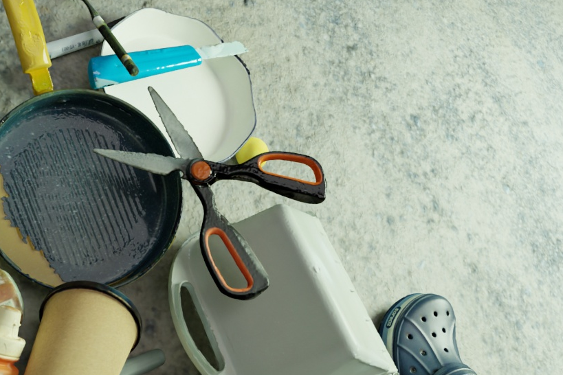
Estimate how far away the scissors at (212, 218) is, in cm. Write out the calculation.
Opposite edges: (97, 148), (264, 291)
Actual size across the line of sight: about 20.9 cm
Size in pixels = sqrt((264 - 97)^2 + (291 - 148)^2) = 220 px
Focal length: about 630 px
Distance from the camera = focal length * actual size / size in pixels = 630 * 20.9 / 220 = 59.9 cm
